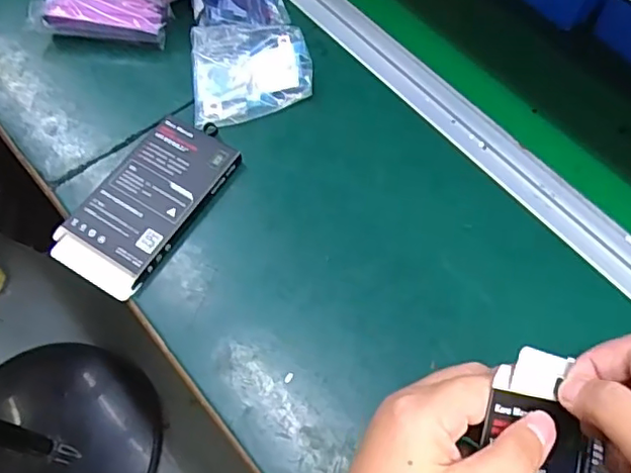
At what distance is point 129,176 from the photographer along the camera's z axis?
48.3 cm

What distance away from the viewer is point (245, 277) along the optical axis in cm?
46.2

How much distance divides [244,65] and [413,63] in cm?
15.8

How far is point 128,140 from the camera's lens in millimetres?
512

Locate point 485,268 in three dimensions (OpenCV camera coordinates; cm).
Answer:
(13.4, 2.5, 47.2)

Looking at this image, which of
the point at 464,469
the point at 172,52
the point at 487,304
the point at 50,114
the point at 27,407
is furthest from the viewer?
the point at 27,407

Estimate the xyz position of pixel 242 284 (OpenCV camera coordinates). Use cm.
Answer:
(-5.6, 3.7, 46.0)

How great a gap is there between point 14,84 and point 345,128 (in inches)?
11.49

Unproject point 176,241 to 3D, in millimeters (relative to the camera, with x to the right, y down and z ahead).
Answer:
(-108, 4, 470)

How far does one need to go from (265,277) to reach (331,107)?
17.0 cm

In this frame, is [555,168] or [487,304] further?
[555,168]

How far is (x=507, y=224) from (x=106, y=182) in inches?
12.73

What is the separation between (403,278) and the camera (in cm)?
46.7

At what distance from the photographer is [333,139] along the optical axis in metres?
0.52

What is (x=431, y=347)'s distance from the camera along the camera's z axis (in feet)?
1.45

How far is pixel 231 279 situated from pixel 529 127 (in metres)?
0.29

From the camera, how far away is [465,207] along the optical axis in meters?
0.50

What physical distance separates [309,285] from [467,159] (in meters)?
0.18

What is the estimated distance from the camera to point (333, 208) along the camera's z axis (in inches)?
19.38

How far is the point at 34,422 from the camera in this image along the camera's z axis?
1.25 meters

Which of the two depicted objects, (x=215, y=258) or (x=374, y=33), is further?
(x=374, y=33)

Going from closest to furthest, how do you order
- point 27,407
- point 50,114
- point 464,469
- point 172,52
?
point 464,469
point 50,114
point 172,52
point 27,407

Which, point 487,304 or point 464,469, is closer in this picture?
point 464,469
